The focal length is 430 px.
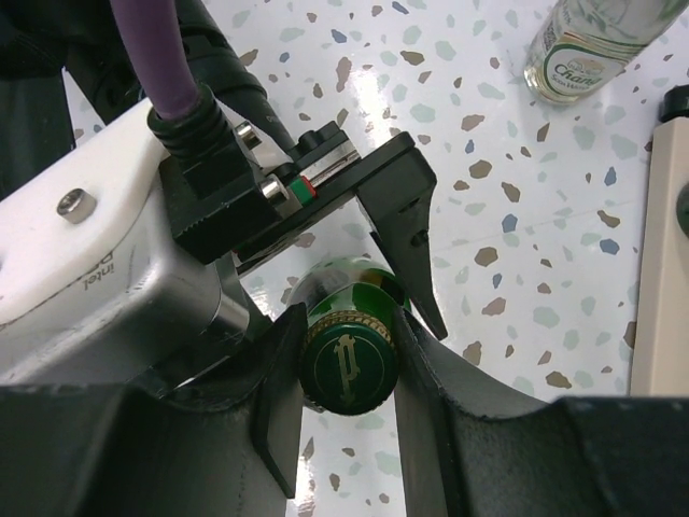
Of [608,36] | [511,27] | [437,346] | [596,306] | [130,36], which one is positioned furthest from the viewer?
[511,27]

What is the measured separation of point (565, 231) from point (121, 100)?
31.8 cm

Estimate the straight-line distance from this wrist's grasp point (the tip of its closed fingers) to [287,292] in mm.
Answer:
197

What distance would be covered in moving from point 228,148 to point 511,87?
0.347 m

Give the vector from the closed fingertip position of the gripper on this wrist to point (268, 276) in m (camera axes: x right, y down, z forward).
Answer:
(-0.067, -0.009, 0.192)

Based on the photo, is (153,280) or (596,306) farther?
(596,306)

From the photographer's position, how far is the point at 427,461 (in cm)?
7.4

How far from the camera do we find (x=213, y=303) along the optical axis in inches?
2.83

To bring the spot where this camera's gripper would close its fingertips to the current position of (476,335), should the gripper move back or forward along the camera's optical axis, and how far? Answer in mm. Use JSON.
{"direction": "forward", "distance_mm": 183}

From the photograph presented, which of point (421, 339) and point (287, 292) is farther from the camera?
point (287, 292)

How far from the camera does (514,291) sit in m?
0.335

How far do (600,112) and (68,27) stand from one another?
0.370 meters

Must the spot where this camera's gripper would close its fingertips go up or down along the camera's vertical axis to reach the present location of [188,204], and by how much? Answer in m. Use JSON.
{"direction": "up", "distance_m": 0.028}

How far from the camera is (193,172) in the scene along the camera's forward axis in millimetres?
67

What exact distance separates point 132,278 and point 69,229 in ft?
0.050

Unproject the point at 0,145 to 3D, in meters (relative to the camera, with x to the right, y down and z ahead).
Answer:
(-0.295, -0.100, 0.351)

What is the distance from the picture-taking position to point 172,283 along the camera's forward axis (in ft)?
0.212

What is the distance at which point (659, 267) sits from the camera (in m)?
0.308

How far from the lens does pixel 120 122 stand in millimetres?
76

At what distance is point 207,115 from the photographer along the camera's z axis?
0.205 feet

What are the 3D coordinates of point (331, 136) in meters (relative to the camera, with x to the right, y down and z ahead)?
(-0.007, -0.039, 0.127)

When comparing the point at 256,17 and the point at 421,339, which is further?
the point at 256,17

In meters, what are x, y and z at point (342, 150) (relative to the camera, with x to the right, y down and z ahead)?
(-0.003, -0.034, 0.124)

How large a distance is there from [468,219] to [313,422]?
0.203 metres

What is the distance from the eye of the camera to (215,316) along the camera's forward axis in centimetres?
7.4

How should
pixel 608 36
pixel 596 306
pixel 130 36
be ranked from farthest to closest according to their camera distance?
pixel 596 306 > pixel 608 36 > pixel 130 36

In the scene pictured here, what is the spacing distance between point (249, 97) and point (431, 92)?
240 mm
